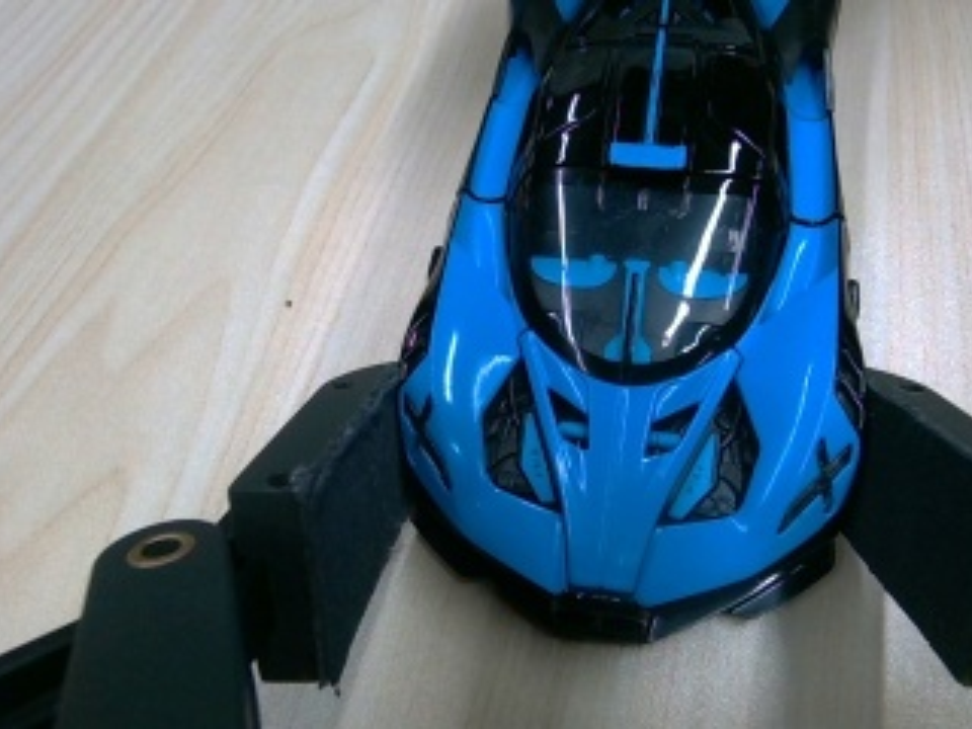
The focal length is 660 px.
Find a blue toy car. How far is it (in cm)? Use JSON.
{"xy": [633, 393], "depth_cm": 8.4}
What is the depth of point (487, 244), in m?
0.10
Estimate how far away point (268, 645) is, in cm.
6.5
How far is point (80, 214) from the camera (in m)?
0.15
